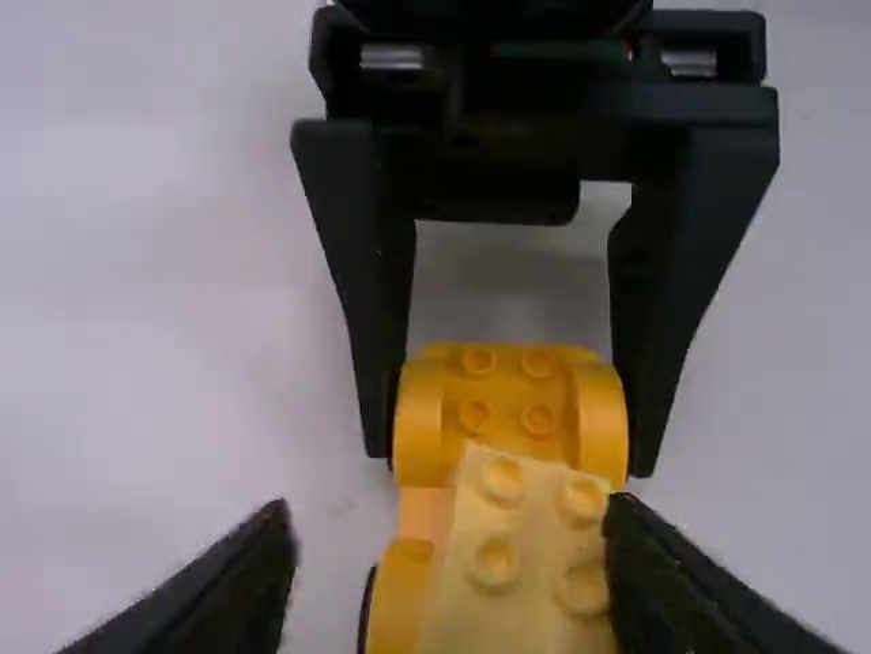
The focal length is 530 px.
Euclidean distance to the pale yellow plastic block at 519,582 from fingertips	1.5 centimetres.
